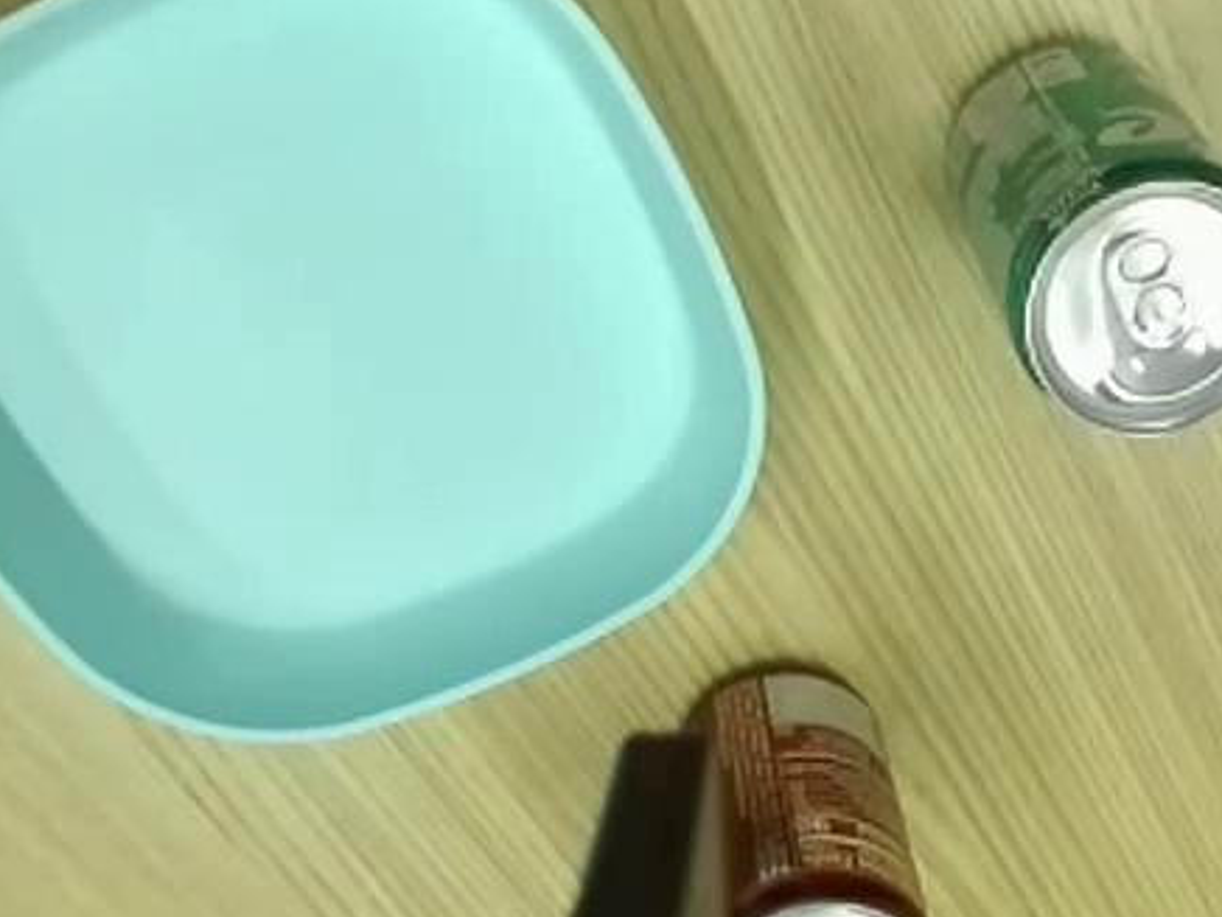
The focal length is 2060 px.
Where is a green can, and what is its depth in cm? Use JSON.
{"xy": [1136, 262], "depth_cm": 39.8}
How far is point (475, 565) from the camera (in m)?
0.518
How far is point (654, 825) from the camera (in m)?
0.140
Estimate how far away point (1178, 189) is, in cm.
38.8
